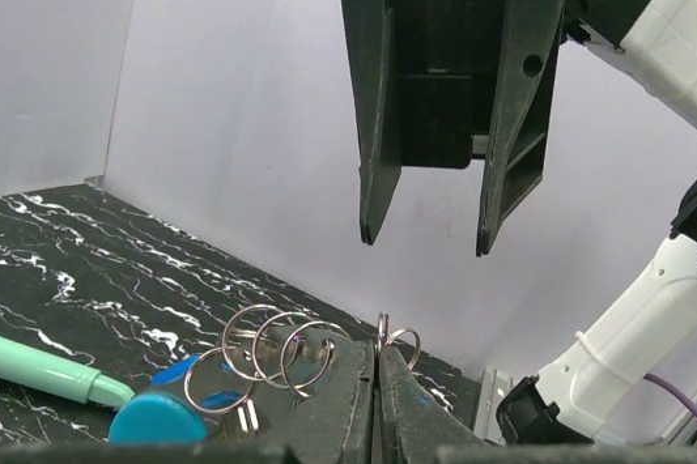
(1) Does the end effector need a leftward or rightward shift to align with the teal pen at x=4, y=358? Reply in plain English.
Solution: Compared with the jaws, the teal pen at x=4, y=358 is off to the left.
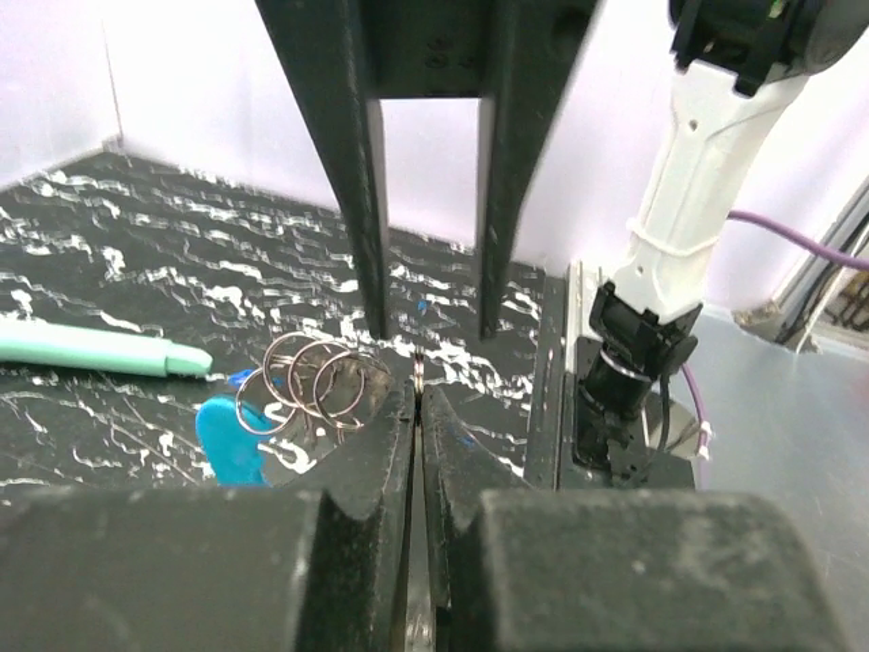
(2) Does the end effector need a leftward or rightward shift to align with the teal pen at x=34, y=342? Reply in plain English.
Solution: Compared with the jaws, the teal pen at x=34, y=342 is off to the left.
